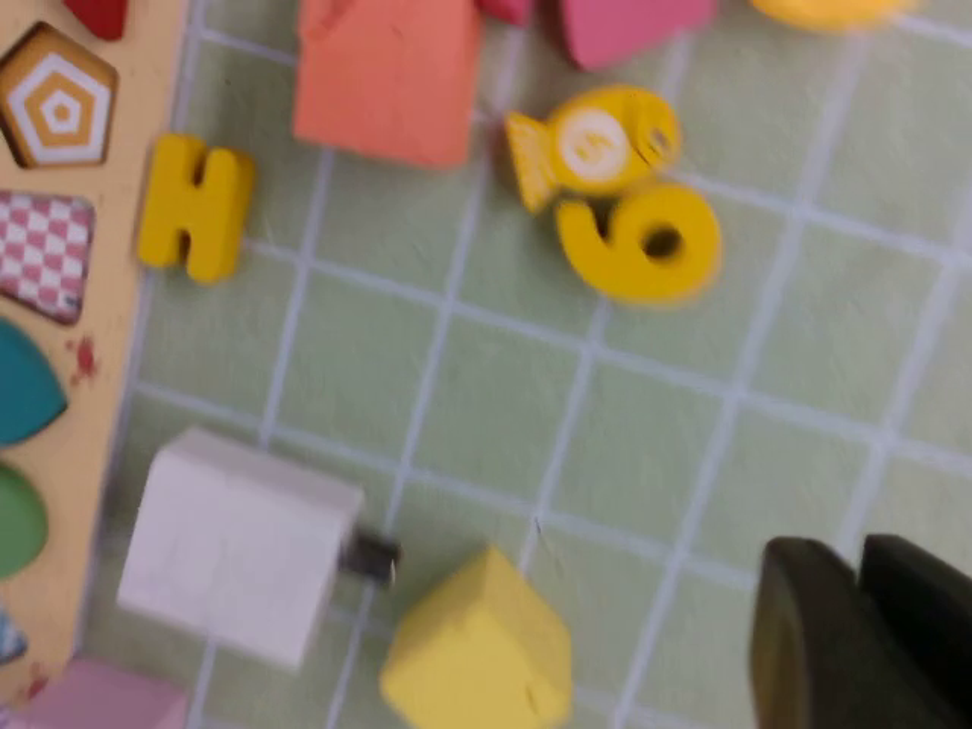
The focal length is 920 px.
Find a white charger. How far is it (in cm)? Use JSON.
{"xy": [237, 562], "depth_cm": 24.8}
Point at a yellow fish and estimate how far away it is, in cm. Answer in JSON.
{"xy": [593, 143], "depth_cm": 21.8}
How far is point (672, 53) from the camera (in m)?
0.22
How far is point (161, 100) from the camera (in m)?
0.23
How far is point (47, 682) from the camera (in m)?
0.28
